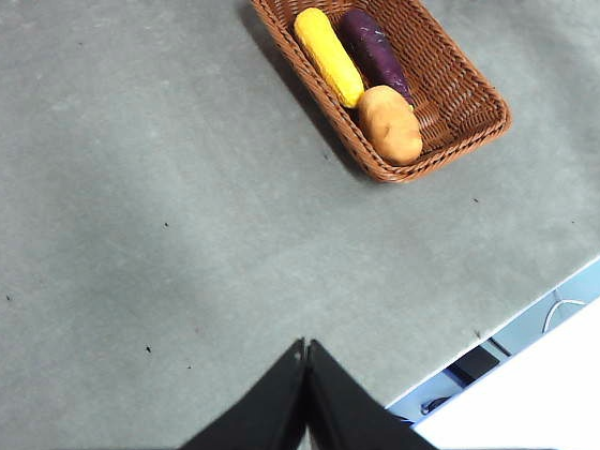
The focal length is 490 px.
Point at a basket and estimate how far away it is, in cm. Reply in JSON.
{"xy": [459, 102], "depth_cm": 57.7}
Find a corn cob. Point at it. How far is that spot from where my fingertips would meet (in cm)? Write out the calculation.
Where the fingertips would meet: pixel (305, 356), depth ≈ 13.3 cm
Corn cob: pixel (328, 56), depth ≈ 54.0 cm
Ahead = object depth − fingertip depth = 54.0 − 13.3 = 40.7 cm
Right of the fingertips ≈ 2.5 cm
Down from the fingertips ≈ -25.0 cm
Total distance = √(ahead² + right² + down²) = √(40.7² + 2.5² + (-25.0)²) = 47.8 cm
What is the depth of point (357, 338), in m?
0.464
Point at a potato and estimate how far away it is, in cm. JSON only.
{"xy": [390, 124], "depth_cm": 51.1}
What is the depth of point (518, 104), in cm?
63.4
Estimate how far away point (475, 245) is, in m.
0.534
